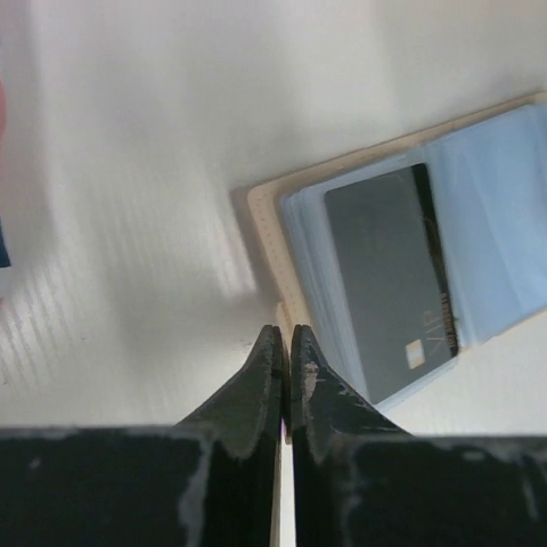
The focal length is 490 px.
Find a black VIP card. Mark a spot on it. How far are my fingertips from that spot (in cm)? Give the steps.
Where the fingertips would meet: at (288, 336), depth ~ 14.9 cm
Black VIP card: at (382, 221), depth ~ 20.4 cm
Ahead = object depth - fingertip depth = 20.4 - 14.9 = 5.5 cm
Right of the fingertips ~ 3.8 cm
Down from the fingertips ~ -4.1 cm
Total distance = sqrt(ahead**2 + right**2 + down**2) = sqrt(5.5**2 + 3.8**2 + (-4.1)**2) = 7.8 cm
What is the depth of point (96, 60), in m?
0.16
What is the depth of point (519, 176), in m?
0.23
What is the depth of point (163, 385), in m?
0.18
